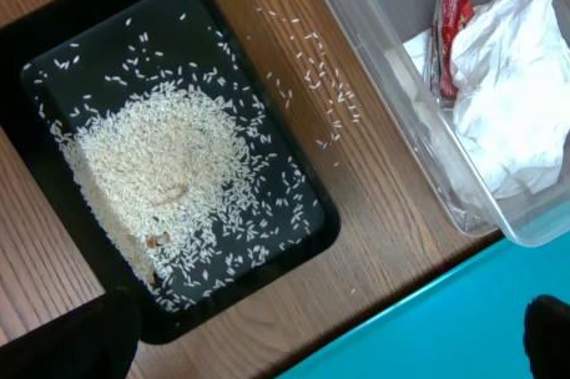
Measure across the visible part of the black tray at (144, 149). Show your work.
Actual span ≈ 19.6 cm
Endpoints: (51, 205), (259, 81)
Span in pixels = √((259 − 51)² + (205 − 81)²) = 242 px
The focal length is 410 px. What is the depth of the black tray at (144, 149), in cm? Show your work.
Depth = focal length × actual span / span in pixels = 410 × 19.6 / 242 = 33.2 cm
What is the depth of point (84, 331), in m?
0.074
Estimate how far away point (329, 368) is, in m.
0.360
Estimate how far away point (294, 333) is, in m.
0.358
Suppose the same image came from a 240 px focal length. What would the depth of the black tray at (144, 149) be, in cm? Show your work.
Depth = focal length × actual span / span in pixels = 240 × 19.6 / 242 = 19.4 cm
